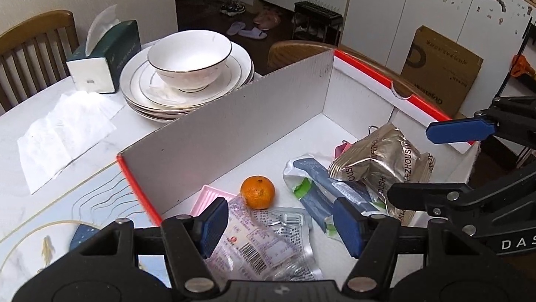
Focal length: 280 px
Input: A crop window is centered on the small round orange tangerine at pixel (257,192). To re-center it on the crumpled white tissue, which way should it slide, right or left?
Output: left
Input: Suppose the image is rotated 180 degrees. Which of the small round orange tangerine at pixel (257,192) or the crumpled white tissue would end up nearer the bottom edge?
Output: the crumpled white tissue
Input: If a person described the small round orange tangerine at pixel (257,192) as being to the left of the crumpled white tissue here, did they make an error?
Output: yes
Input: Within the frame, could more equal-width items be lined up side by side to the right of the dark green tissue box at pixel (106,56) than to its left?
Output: yes
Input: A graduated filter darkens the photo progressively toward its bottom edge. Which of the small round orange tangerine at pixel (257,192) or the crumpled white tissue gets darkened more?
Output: the small round orange tangerine
